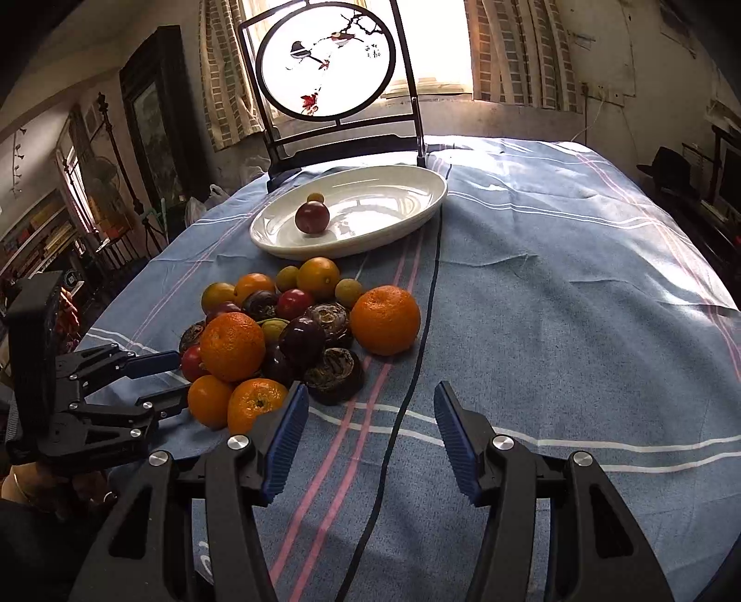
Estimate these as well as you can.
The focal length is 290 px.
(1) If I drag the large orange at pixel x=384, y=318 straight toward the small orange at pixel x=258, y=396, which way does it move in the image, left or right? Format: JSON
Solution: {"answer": "left"}
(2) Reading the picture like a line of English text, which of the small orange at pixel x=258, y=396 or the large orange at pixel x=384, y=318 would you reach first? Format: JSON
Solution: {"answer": "the small orange"}
